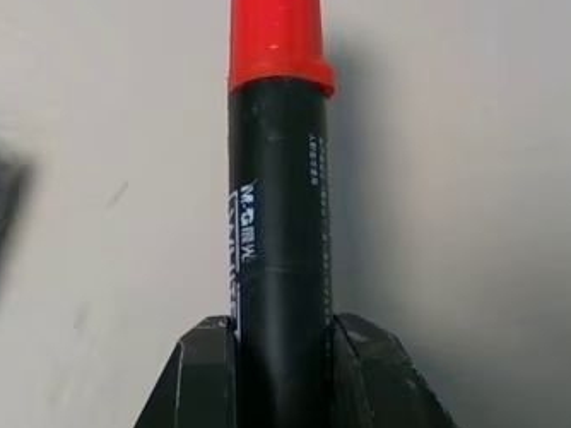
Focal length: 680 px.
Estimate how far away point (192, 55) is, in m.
0.172
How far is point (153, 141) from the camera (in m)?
0.167
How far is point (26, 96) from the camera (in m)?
0.172
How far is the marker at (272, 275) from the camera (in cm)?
11.8
